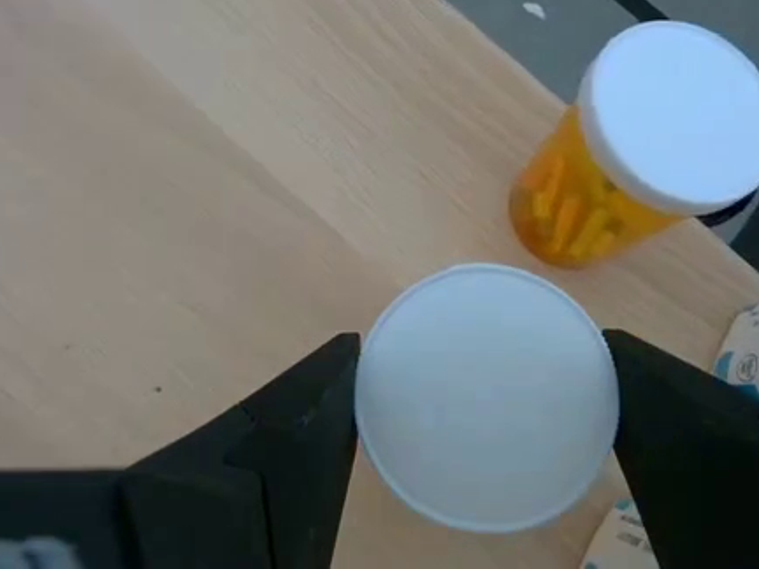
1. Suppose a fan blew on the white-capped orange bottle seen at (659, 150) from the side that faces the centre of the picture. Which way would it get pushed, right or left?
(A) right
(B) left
A
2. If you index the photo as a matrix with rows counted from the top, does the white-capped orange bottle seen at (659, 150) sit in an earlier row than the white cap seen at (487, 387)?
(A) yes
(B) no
A
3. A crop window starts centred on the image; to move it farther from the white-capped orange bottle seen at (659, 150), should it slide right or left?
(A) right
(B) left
B
